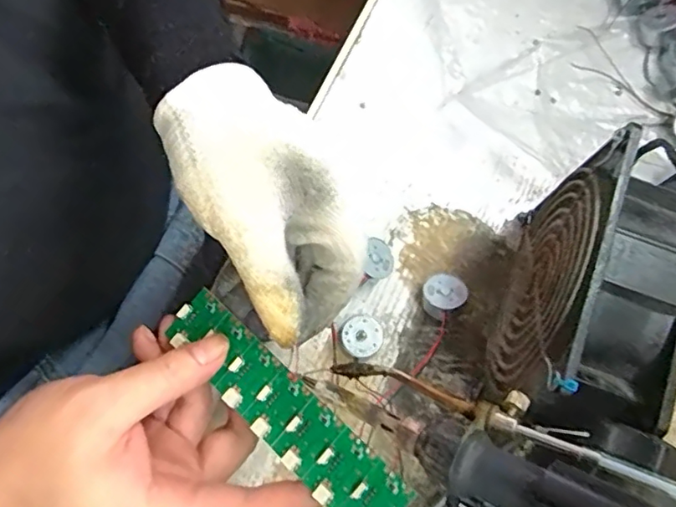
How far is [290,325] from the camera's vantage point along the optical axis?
251mm

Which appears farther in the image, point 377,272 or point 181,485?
point 377,272

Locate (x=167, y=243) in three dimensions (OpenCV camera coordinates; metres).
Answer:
(-0.133, -0.008, 0.433)

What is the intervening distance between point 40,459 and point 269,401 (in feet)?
0.314

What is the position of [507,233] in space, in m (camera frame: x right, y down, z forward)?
(0.103, -0.012, 0.343)

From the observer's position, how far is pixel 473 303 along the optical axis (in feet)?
1.084

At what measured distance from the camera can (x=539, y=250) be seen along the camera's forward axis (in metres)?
0.285

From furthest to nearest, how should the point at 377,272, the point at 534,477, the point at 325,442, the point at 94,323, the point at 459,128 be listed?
the point at 94,323, the point at 459,128, the point at 377,272, the point at 325,442, the point at 534,477

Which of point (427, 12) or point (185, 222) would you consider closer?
point (427, 12)

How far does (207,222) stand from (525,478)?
15.9 cm

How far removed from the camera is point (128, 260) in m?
0.416

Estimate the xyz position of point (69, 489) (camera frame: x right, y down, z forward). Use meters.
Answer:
(-0.107, 0.094, 0.220)

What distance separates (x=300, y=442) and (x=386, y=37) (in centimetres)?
26.2

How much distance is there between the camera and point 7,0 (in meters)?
0.271

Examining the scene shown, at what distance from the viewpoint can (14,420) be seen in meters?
0.232

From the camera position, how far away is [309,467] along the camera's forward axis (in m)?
0.245

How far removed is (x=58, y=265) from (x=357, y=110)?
0.725 feet

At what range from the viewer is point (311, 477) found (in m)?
0.243

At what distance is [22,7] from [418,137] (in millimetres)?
230

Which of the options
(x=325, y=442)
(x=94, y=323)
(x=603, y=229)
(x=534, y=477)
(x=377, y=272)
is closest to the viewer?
(x=534, y=477)

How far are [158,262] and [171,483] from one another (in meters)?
0.226

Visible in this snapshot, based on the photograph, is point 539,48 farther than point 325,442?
Yes

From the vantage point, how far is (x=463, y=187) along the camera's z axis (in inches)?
13.68
